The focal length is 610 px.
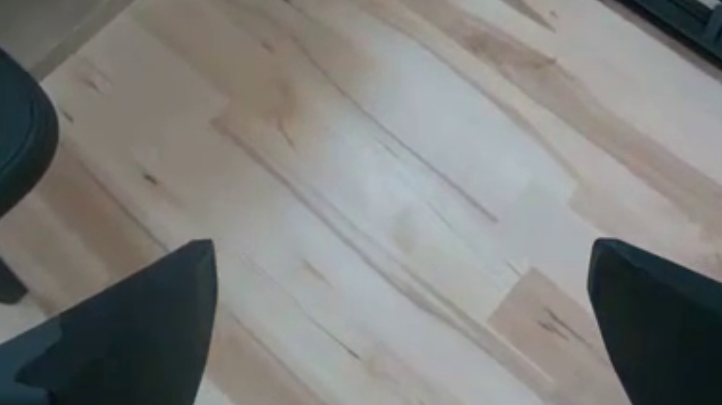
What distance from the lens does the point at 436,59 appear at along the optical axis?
40.9 cm

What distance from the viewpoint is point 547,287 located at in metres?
0.370

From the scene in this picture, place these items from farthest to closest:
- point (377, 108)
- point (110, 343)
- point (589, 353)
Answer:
1. point (377, 108)
2. point (589, 353)
3. point (110, 343)

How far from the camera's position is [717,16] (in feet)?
1.258

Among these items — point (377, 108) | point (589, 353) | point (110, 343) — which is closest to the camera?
point (110, 343)

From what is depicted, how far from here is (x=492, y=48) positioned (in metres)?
0.409

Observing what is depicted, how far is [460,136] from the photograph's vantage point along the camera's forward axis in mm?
395

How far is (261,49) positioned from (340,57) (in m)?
0.055

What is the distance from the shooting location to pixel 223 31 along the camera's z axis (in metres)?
0.420

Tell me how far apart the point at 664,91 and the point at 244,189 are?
11.03 inches

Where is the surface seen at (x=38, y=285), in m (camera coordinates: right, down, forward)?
(-0.201, 0.051, 0.379)

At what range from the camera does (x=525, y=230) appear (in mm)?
379

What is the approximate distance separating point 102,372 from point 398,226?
1.045 feet

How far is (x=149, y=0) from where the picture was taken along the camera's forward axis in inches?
16.87

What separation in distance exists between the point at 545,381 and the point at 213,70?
0.287 meters

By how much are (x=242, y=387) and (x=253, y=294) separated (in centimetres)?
5.3

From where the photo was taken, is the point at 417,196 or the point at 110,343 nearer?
the point at 110,343

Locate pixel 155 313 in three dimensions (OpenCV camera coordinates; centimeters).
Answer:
(-2.7, 1.4, 7.9)

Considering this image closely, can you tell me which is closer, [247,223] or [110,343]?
[110,343]

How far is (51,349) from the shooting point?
6.6 centimetres

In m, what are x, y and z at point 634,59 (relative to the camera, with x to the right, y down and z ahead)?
(0.182, -0.096, 0.404)

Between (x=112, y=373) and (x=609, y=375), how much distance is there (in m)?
0.342
